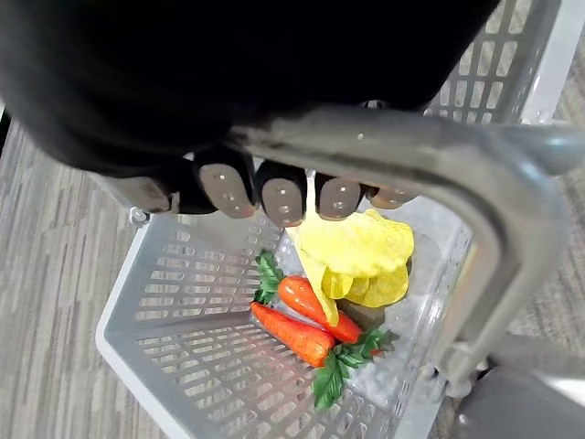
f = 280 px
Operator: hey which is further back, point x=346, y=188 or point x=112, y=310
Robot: Point x=112, y=310, I'd say.
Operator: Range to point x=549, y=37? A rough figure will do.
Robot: 14cm from the camera.
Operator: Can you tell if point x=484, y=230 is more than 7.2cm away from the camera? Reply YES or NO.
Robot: NO
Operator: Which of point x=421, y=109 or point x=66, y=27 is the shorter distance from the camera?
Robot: Going with point x=66, y=27.
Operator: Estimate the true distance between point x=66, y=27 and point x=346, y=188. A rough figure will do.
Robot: Roughly 7cm in a straight line.
